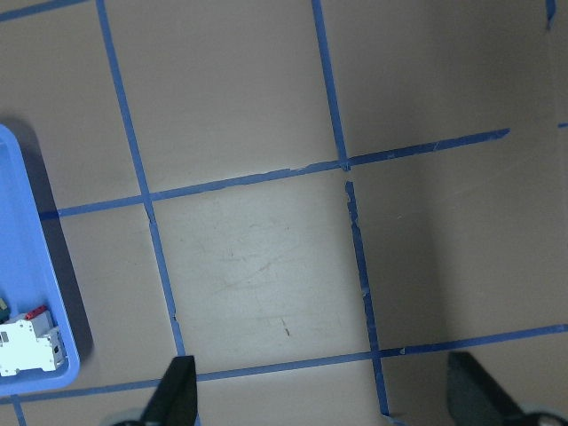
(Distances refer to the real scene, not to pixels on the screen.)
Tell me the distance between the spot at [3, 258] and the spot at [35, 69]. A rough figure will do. Approximately 0.24 m
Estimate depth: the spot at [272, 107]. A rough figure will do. Approximately 0.47 m
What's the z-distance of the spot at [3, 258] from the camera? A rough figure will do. Approximately 0.52 m
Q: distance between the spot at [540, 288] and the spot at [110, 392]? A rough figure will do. Approximately 0.56 m
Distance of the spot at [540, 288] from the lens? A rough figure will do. Approximately 0.48 m
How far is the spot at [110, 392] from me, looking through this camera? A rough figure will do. Approximately 0.54 m
